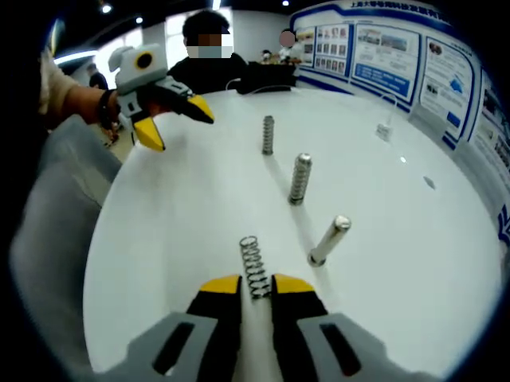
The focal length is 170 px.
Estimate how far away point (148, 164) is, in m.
0.232
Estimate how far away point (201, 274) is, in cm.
12.2
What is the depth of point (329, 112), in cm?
40.5
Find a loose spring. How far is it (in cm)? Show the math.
Location: (253, 267)
Endpoints: (243, 270), (263, 265)
Size in the image = √((263 - 243)² + (270 - 265)²) = 21 px
Real size ≈ 1.6 cm
Distance from the camera = focal length · real size / size in the image = 170 · 1.6 / 21 = 13.0 cm
